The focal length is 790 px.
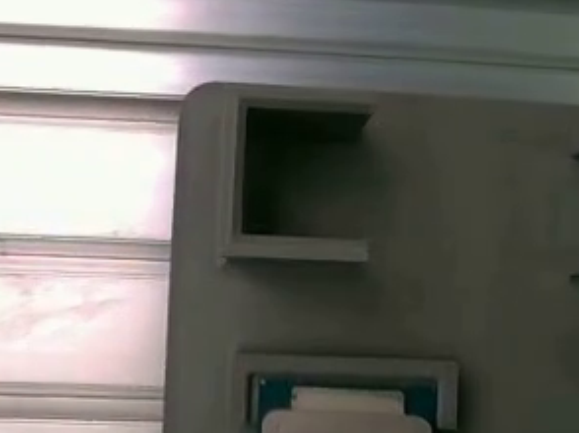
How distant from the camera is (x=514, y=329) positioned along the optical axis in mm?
210

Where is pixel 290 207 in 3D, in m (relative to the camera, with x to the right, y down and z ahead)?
(0.000, -0.002, 0.210)

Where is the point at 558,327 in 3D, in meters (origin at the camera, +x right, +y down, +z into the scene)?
(0.074, 0.031, 0.210)

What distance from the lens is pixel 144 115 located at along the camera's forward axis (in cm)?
21.9

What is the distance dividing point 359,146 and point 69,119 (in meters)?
0.08

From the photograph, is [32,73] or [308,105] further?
[32,73]

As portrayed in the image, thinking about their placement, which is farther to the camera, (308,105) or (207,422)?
(207,422)

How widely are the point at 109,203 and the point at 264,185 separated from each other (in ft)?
0.14

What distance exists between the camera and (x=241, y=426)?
200mm

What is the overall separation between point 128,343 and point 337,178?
72 millimetres

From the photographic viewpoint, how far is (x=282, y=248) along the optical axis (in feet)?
0.56

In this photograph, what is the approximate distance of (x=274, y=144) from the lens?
21.0 cm

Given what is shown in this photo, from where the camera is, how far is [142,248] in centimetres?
21.6

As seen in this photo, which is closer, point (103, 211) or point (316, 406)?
point (316, 406)

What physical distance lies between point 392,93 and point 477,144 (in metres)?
0.03

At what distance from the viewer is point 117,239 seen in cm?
21.5

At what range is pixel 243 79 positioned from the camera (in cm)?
22.0

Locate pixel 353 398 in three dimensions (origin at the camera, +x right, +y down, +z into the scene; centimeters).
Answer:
(1.6, 4.6, 19.4)

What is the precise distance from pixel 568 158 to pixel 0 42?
0.16 metres

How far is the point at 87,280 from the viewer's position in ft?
0.70

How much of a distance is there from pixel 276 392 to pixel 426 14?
11.3cm
